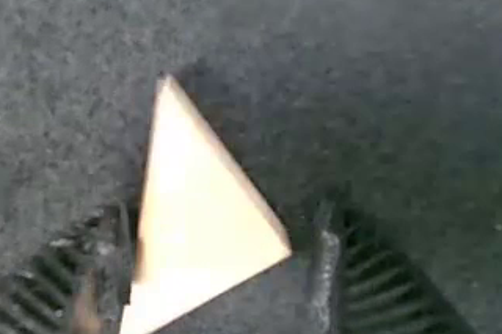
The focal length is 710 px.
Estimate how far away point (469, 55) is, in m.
0.105
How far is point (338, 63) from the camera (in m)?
0.106
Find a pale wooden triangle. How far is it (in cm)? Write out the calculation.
Position in the image: (210, 232)
Edges: (141, 211), (284, 233)
Size in pixels = sqrt((284 - 141)^2 + (233 - 211)^2) = 145 px
Actual size: about 2.3 cm
Distance from the camera = focal length * actual size / size in pixels = 710 * 2.3 / 145 = 11.3 cm
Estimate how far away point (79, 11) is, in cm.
10.4
